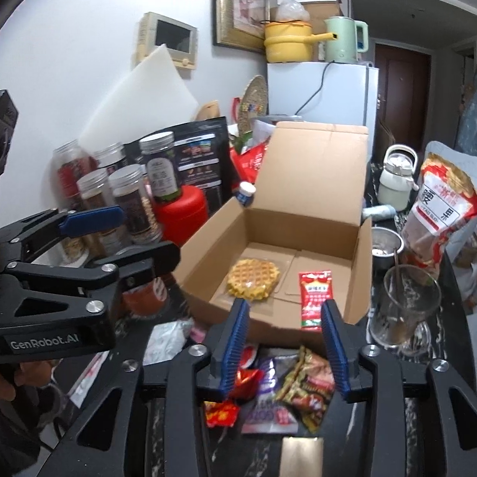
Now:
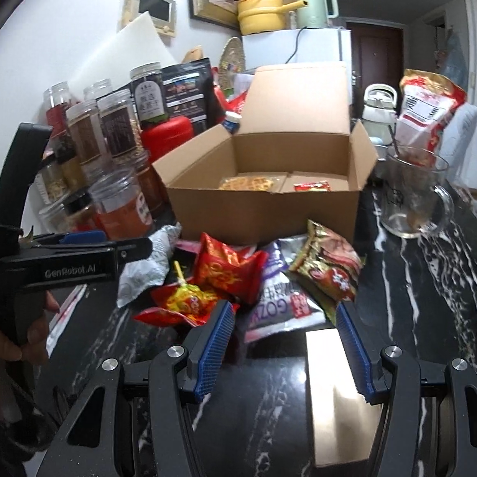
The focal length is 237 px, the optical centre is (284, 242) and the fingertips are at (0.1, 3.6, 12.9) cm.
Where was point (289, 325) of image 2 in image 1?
[273, 428]
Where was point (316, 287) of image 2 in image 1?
[295, 407]
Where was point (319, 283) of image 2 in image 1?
[298, 407]
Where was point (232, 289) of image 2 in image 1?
[235, 395]
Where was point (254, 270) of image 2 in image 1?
[252, 382]
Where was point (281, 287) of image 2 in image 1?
[271, 402]
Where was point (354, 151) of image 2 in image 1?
[359, 251]
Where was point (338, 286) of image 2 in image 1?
[312, 407]
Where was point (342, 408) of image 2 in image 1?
out of view
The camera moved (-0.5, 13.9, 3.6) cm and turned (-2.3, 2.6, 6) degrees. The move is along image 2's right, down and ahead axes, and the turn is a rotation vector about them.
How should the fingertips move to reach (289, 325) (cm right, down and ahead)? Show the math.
In image 1: (273, 428)
Lens distortion: too large to triangulate
Depth by eye: about 17.9 cm
Right of the camera: about 0.4 cm
Down from the camera: about 6.6 cm
Offset = (right, down, depth) - fingertips = (0.4, 6.6, 17.9) - (0.1, 3.6, 12.9) = (0.3, 3.0, 5.0) cm
Would the fingertips close on that exact spot? no
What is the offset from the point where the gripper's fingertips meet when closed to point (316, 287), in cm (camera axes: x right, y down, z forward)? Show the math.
In image 1: (295, 407)
Lens distortion: too large to triangulate
Depth by eye: about 19.3 cm
Right of the camera = (x - centre x) * depth / focal length = (316 - 284) * 19.3 / 237 = 2.6 cm
Down from the camera = (y - centre y) * depth / focal length = (287 - 242) * 19.3 / 237 = 3.7 cm
Offset = (right, down, depth) - fingertips = (2.6, 3.7, 19.3) - (0.1, 3.6, 12.9) = (2.5, 0.1, 6.4) cm
Would the fingertips close on that exact spot? no
